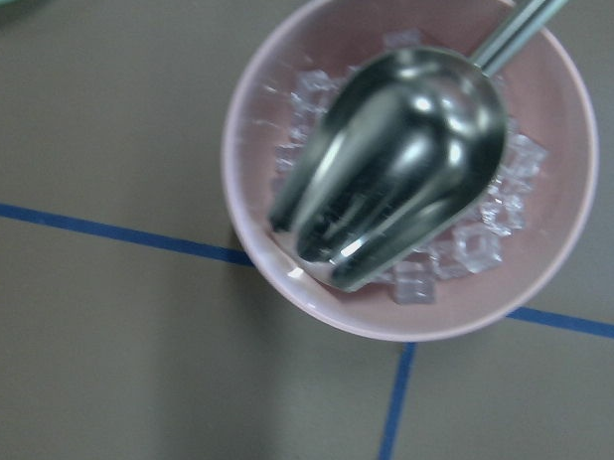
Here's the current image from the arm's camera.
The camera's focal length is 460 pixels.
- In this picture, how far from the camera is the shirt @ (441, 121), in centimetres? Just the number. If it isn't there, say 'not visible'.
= not visible
- does the spot at pixel (12, 416) sit further than 80cm away from the lens
Yes or no?
= No.
- Check whether the camera can see a metal scoop. Yes or no?
= Yes.
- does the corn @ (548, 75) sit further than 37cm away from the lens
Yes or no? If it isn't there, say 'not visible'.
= not visible
